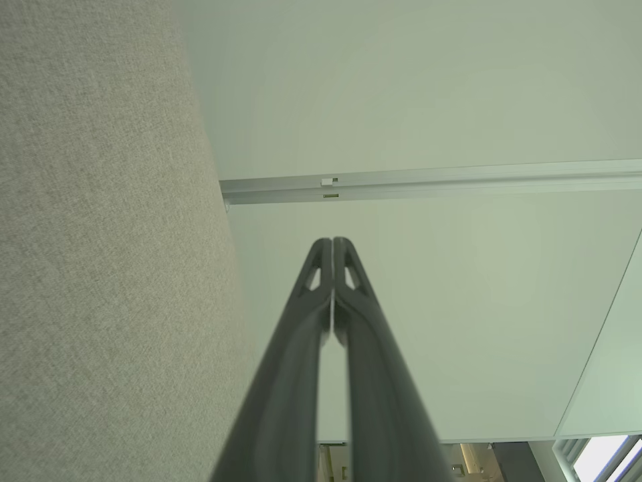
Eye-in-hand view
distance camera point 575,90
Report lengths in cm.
56.9 centimeters
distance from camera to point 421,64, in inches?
23.1 inches
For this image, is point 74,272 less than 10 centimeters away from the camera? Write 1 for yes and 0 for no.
0
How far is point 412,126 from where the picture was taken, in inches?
25.2 inches
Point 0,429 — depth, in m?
0.134 meters
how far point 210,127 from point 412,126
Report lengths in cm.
41.1 centimeters
